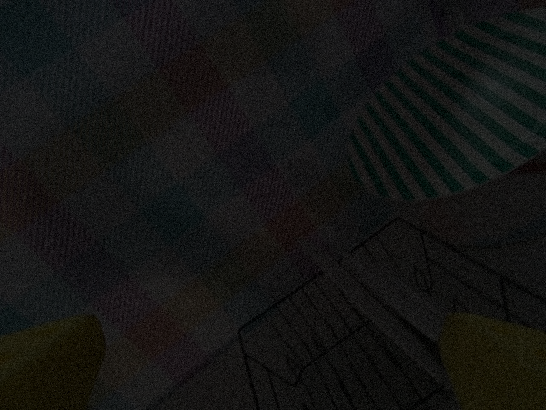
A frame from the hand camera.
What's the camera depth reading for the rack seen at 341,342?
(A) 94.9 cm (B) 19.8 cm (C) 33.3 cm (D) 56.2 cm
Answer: (D) 56.2 cm
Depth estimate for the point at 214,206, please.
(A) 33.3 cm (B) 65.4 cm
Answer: (B) 65.4 cm
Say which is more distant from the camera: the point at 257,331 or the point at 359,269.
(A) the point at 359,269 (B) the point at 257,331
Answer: (B) the point at 257,331
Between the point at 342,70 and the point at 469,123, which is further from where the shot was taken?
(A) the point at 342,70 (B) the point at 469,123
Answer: (A) the point at 342,70
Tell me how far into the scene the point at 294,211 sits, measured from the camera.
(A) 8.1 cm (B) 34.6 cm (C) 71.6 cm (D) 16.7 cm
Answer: (C) 71.6 cm
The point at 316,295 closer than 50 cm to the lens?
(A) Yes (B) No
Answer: (B) No
